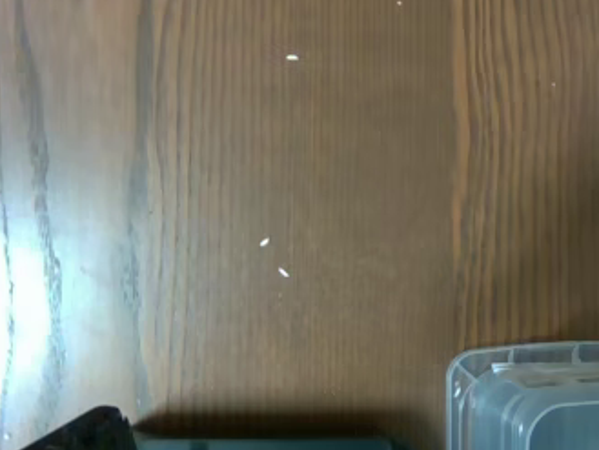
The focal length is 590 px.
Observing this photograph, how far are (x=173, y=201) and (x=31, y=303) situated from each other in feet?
0.317

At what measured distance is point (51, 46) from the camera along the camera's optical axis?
1.194ft

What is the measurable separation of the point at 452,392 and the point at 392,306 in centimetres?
6.9

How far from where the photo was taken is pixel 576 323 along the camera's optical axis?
38.2 centimetres

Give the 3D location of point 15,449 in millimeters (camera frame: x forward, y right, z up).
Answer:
(355, -157, -126)

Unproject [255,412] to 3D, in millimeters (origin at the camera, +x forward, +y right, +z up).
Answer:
(365, -25, -114)

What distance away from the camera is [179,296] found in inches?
14.31

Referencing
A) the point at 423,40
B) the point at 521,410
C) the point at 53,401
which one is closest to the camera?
the point at 521,410

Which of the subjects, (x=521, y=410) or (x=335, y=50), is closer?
(x=521, y=410)

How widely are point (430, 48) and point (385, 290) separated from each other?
0.161 metres

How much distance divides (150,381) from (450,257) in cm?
19.8

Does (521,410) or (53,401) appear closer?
(521,410)

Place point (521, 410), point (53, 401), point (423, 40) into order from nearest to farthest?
point (521, 410) → point (53, 401) → point (423, 40)

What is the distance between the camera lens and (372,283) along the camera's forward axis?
0.372 metres

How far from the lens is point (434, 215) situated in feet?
1.237

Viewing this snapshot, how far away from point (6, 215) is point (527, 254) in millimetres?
318

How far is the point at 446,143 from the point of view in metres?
0.379

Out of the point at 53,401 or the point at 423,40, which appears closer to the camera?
the point at 53,401

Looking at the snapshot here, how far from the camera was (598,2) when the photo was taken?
1.282 ft

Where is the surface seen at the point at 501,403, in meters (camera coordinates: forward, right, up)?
(0.331, 0.118, -0.104)

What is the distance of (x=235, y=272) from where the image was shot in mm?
366

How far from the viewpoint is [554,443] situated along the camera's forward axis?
374mm

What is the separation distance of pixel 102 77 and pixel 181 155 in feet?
0.208
